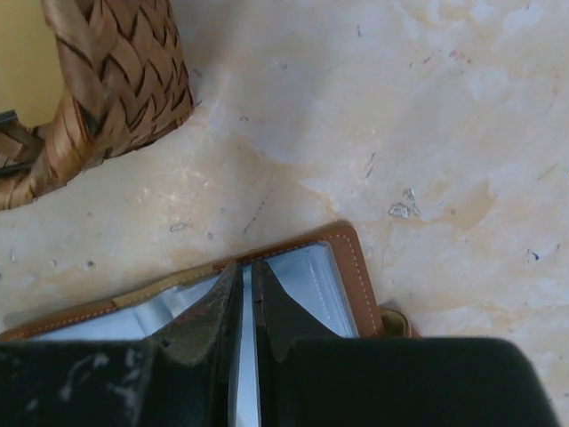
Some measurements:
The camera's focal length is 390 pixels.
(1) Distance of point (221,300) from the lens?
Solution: 10.2 centimetres
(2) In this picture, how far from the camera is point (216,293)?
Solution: 10.8 centimetres
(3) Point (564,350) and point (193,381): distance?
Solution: 18.8 centimetres
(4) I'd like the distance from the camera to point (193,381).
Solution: 4.7 centimetres
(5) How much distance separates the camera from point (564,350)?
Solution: 17.4 centimetres
